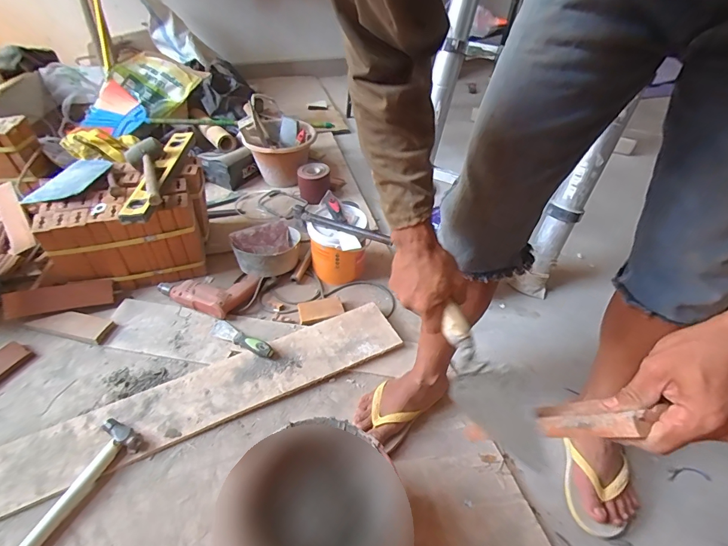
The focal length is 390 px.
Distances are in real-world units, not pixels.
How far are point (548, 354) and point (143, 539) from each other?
0.940 metres

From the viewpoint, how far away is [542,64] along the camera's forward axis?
0.461 m

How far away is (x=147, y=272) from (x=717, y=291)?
3.708ft

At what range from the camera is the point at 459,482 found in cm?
71.5

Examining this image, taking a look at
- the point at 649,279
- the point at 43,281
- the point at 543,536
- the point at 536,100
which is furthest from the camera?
the point at 43,281

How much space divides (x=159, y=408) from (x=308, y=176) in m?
0.854

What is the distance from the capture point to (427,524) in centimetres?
66.2

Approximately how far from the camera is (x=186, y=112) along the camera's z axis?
4.983 ft

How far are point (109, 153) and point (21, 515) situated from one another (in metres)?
1.040

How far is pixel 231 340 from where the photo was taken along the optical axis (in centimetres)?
89.1

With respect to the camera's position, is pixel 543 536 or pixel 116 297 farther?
pixel 116 297

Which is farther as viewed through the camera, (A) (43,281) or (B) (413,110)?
(A) (43,281)

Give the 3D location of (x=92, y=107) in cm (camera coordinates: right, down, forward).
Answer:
(-103.7, -62.9, 143.7)

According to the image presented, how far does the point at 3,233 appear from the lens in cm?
104.0

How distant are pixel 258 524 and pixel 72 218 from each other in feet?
2.562

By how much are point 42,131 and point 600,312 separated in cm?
198.7

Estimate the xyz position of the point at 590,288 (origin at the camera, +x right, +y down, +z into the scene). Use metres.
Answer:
(0.618, 0.045, 1.101)

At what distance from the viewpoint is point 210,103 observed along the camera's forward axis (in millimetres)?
1520

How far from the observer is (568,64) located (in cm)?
44.9

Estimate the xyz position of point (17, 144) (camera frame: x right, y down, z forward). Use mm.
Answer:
(-1163, -428, 1241)

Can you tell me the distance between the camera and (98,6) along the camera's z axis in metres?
1.433

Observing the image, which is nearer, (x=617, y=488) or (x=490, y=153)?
(x=490, y=153)

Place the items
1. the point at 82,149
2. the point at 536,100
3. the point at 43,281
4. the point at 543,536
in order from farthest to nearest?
1. the point at 82,149
2. the point at 43,281
3. the point at 543,536
4. the point at 536,100
